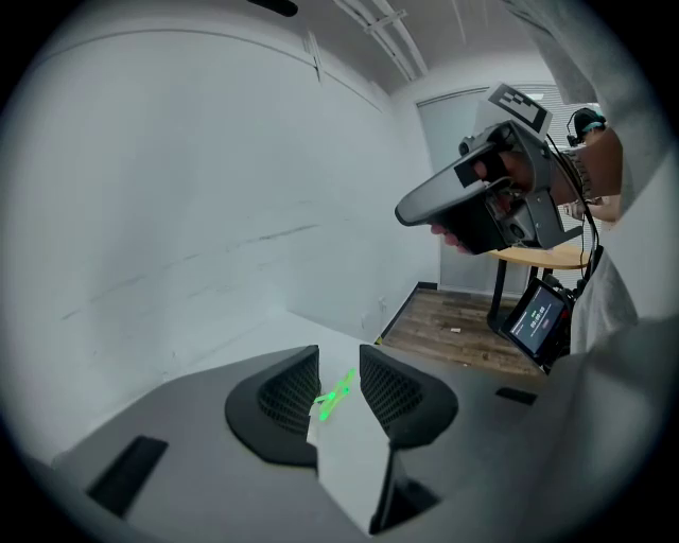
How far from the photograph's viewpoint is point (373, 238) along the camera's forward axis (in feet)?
3.580

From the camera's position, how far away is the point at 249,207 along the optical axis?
491 mm

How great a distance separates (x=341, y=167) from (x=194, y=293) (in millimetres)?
890

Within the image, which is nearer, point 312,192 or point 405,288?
point 312,192

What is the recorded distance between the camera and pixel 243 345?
0.447 m

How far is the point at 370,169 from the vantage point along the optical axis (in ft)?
3.331

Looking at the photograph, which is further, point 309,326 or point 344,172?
point 344,172

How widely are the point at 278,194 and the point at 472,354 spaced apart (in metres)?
1.689

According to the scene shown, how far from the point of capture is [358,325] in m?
1.026

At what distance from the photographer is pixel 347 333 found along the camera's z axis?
0.947 metres

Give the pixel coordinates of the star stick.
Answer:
(335, 391)

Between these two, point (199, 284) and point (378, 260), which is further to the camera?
point (378, 260)

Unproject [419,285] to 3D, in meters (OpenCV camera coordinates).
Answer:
(1.087, 0.210, 2.008)

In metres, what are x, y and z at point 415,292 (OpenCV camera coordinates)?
(0.977, 0.281, 1.913)

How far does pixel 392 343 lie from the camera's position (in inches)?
50.51

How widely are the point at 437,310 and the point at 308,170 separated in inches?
68.53

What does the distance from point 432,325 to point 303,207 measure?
1515mm

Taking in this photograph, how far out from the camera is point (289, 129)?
1.802 feet
